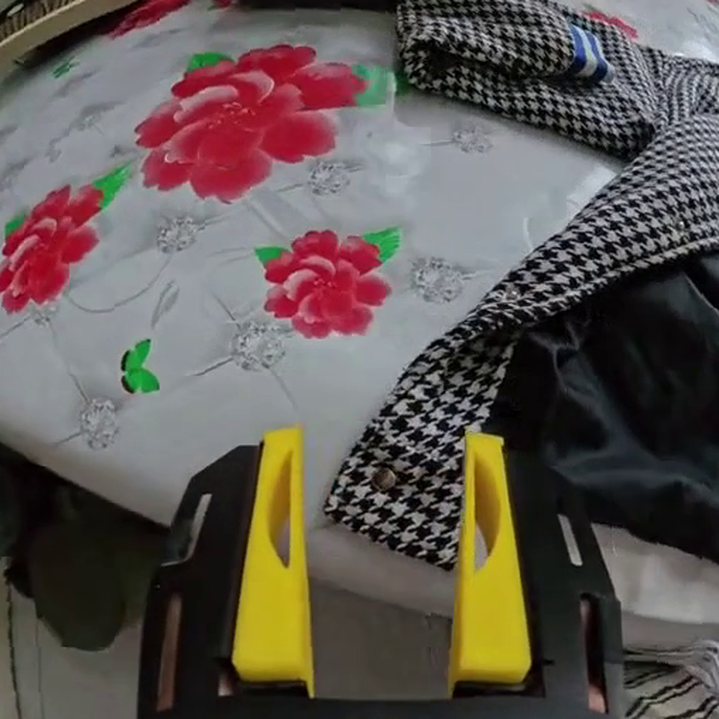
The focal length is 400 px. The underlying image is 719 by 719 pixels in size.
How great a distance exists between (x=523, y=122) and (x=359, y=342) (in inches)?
10.52

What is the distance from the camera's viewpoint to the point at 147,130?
341 millimetres

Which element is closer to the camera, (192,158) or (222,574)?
(222,574)

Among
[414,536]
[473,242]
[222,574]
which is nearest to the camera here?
[222,574]

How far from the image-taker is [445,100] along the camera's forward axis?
32.8 centimetres

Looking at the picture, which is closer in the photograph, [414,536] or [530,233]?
[414,536]

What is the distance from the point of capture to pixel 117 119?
0.355 m

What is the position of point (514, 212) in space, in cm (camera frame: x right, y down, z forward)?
(11.5, -11.6, 28.3)

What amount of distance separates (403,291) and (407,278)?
0.010 metres

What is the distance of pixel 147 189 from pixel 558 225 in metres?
0.340

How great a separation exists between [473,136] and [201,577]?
0.363 meters

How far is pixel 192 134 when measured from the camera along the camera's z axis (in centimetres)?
33.1

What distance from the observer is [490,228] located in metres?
0.278

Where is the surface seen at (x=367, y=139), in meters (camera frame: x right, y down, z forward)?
(0.004, -0.186, 0.312)

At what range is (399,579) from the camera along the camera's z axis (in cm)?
20.4

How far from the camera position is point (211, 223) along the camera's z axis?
0.292m

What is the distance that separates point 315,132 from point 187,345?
0.209m

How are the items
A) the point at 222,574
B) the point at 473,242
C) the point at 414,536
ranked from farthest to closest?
1. the point at 473,242
2. the point at 414,536
3. the point at 222,574

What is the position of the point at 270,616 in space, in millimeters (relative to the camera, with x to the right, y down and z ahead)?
(-18, 47, 63)

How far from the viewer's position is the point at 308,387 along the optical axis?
243 millimetres

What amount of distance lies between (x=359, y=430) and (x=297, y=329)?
77 mm

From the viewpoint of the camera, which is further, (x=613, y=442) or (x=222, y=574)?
(x=613, y=442)

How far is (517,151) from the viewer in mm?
305
